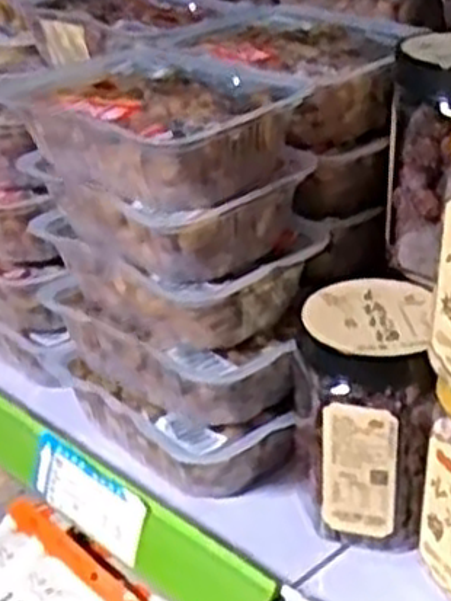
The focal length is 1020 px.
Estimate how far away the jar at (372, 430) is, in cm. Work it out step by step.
Edges: (367, 277), (367, 547)
Real span: about 14.7 cm
Span in pixels = 547 - 277 = 270 px
Depth = focal length * real span / span in pixels = 1020 * 14.7 / 270 = 55.5 cm
